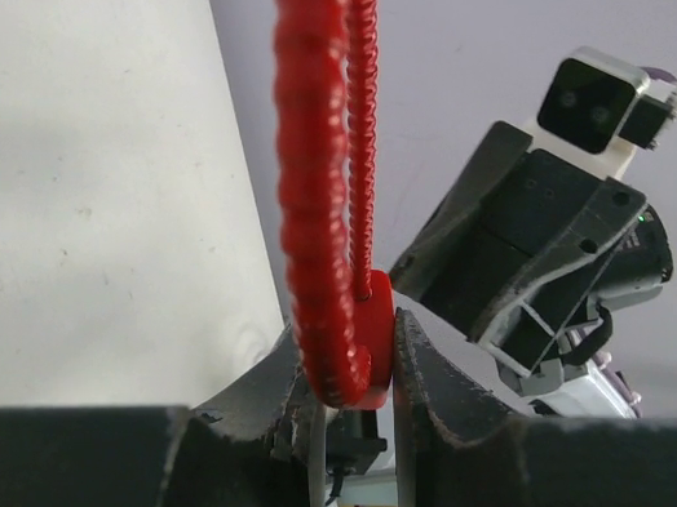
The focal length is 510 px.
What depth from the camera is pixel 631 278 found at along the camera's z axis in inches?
11.74

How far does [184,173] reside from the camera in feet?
1.71

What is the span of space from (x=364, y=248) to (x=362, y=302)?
17mm

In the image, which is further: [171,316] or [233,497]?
[171,316]

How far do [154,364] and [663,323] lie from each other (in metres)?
0.74

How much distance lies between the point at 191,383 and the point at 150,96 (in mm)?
268

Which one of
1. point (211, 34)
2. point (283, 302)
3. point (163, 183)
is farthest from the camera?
point (283, 302)

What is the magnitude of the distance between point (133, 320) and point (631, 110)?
0.35 m

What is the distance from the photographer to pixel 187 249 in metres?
0.50

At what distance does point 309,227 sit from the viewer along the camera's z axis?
0.06 meters

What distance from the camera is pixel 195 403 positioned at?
0.46 m

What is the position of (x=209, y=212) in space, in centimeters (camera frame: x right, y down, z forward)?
(-14.1, -4.6, 56.8)

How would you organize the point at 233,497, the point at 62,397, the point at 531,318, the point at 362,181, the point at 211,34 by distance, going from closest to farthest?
1. the point at 233,497
2. the point at 362,181
3. the point at 531,318
4. the point at 62,397
5. the point at 211,34

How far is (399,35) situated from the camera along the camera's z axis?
71.7 cm

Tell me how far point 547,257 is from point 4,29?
331mm

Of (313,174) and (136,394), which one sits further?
(136,394)

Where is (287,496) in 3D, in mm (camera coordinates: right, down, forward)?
(-6, 31, 64)

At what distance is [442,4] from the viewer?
70.2 cm

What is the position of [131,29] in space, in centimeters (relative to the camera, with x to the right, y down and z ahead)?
(-18.5, -20.2, 46.2)

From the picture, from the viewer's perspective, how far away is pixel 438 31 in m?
0.71

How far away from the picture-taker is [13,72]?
12.17 inches

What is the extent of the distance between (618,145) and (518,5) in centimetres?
53.2

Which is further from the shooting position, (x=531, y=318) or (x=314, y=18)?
(x=531, y=318)
